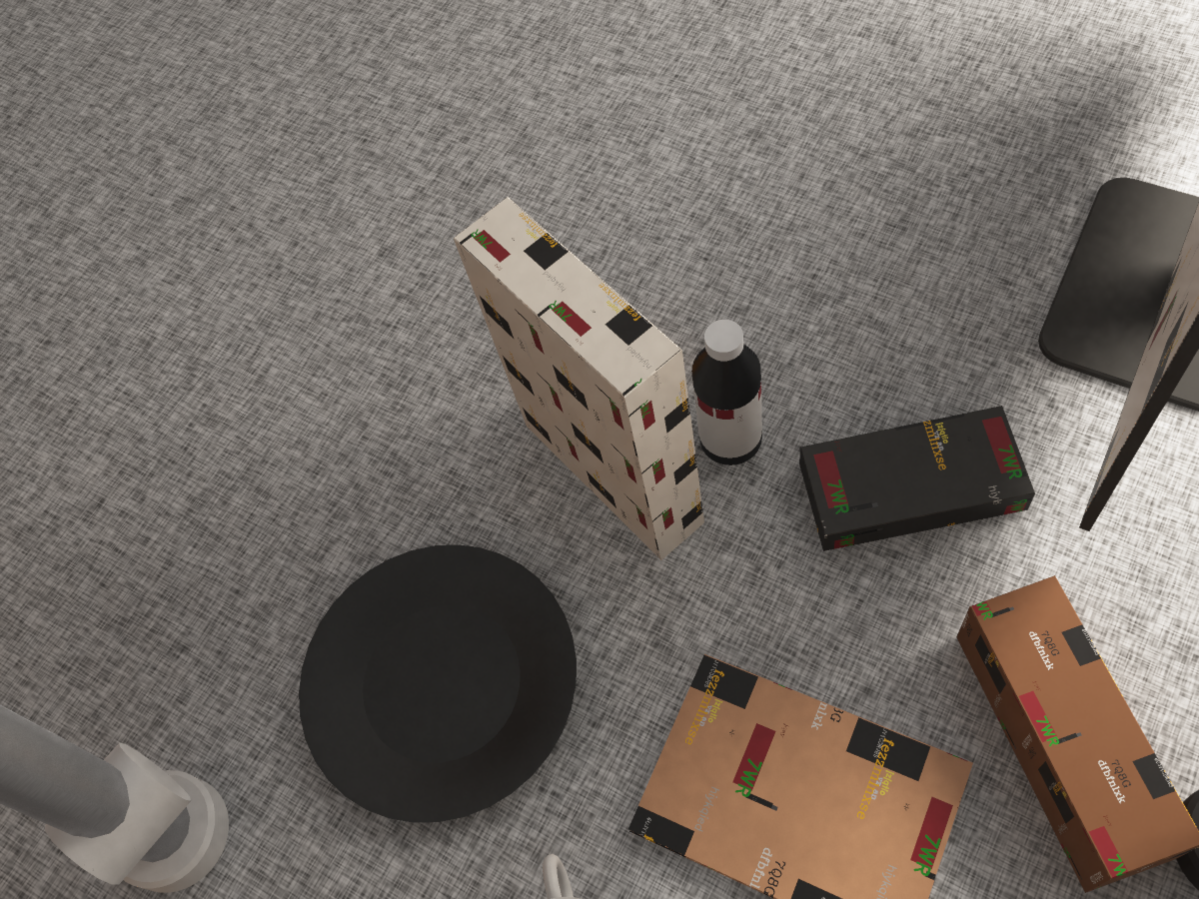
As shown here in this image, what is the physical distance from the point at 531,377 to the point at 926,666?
0.39 meters

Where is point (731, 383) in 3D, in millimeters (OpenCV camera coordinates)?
(105, -53, 941)

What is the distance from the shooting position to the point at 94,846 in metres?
0.85

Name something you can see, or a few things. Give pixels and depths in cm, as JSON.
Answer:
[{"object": "bottle", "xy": [727, 395], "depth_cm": 94.9}, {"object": "box", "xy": [1075, 735], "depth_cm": 84.2}]

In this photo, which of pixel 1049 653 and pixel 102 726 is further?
pixel 102 726

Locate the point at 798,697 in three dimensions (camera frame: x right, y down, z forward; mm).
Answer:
(158, 197, 943)

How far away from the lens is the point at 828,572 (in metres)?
1.00

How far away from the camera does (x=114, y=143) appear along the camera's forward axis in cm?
133.8

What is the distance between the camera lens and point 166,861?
92.5 cm

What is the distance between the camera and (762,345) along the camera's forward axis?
3.636ft

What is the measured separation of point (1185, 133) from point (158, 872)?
1.14m

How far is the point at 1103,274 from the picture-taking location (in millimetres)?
1084

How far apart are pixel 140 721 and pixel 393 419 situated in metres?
0.34

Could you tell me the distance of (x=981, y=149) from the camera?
117.8 cm

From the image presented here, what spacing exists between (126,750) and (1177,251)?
989mm

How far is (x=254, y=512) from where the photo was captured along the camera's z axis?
1.10 meters

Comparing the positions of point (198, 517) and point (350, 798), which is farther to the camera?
point (198, 517)

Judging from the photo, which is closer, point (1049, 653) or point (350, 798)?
point (1049, 653)
